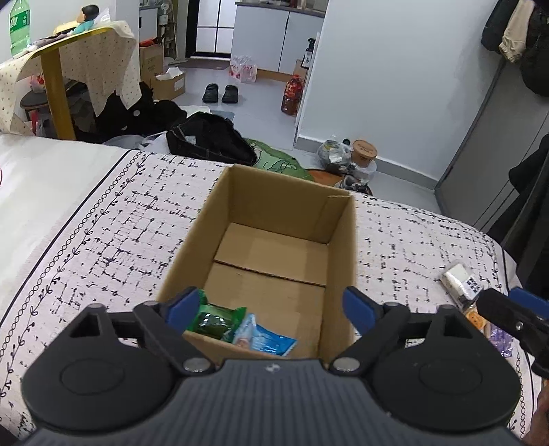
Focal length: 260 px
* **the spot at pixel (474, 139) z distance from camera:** 0.985 m
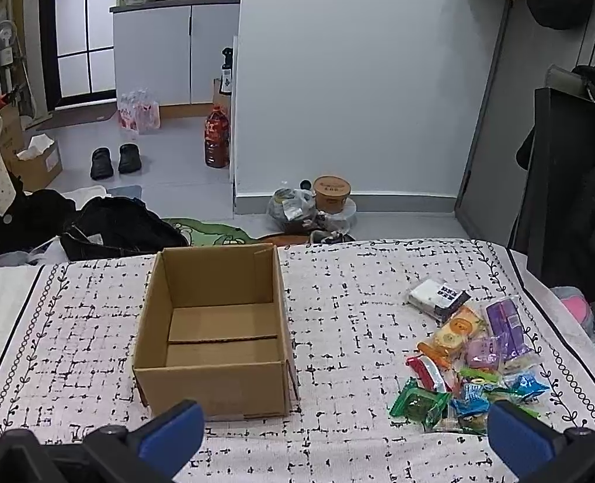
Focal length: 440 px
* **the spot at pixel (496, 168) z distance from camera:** 1.473 m
